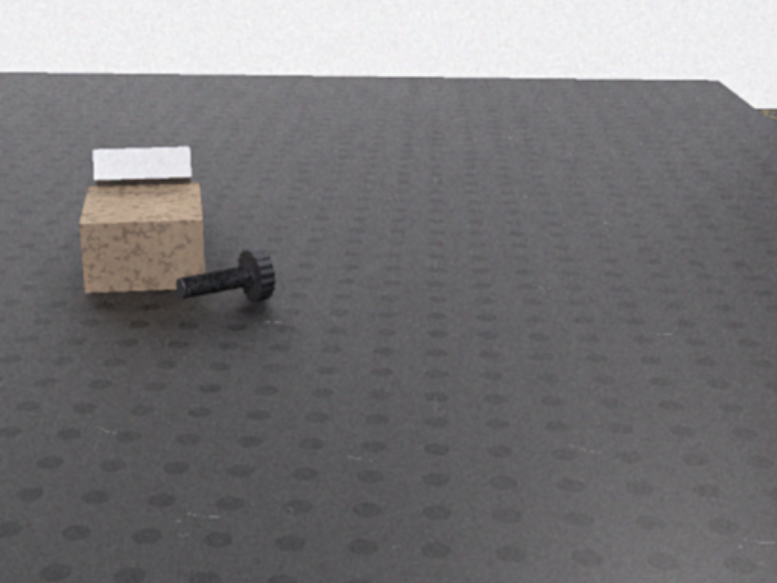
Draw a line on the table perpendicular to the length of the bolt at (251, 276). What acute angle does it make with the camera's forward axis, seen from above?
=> 34 deg
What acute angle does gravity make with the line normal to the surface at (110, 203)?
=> 0 deg
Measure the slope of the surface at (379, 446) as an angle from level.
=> 0 deg
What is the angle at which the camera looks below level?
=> 20 deg
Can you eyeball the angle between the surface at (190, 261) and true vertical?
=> 0 deg
